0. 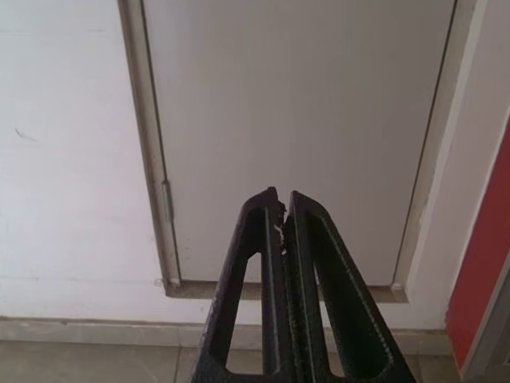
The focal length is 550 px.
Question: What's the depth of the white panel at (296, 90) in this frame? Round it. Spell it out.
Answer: one hundred one centimetres

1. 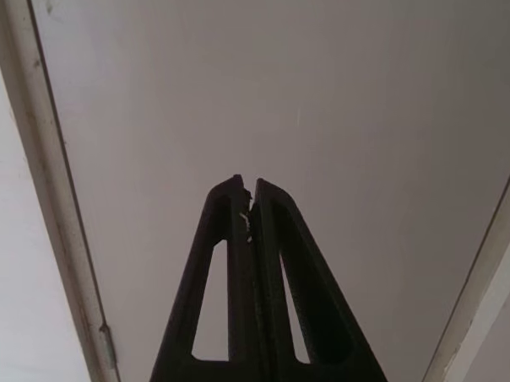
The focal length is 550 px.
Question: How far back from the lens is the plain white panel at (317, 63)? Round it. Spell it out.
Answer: fifty-five centimetres

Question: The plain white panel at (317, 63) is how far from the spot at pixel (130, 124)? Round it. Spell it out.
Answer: twenty centimetres

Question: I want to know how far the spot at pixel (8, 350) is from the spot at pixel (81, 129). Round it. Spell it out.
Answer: forty-two centimetres

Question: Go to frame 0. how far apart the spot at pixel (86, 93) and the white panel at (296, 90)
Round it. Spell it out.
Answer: thirty-seven centimetres

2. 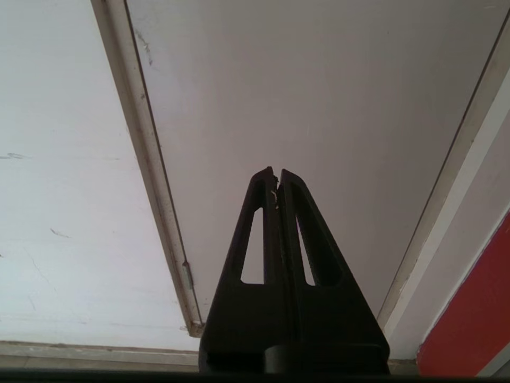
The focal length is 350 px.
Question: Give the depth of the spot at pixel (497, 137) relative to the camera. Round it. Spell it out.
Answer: fifty-four centimetres

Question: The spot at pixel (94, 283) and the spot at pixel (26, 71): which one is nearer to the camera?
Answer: the spot at pixel (26, 71)

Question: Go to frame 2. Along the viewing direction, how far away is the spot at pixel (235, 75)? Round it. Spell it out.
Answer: fifty-two centimetres

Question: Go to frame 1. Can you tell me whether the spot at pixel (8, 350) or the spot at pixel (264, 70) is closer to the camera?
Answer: the spot at pixel (264, 70)

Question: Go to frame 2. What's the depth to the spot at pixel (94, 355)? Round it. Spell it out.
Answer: one hundred twelve centimetres

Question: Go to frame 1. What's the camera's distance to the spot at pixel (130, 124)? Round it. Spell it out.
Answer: fifty-nine centimetres

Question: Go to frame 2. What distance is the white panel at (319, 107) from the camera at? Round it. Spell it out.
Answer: fifty-five centimetres

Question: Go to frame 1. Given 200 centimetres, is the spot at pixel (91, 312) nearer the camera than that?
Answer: yes

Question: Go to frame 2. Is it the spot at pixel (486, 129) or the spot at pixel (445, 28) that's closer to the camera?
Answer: the spot at pixel (445, 28)

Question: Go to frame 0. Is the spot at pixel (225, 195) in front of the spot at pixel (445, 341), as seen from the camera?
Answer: yes

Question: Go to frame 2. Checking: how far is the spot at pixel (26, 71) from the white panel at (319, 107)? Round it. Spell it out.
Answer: forty-four centimetres

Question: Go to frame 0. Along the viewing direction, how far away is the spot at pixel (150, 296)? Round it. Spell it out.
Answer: one hundred thirty-two centimetres

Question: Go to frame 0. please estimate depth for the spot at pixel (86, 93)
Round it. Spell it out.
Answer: one hundred centimetres

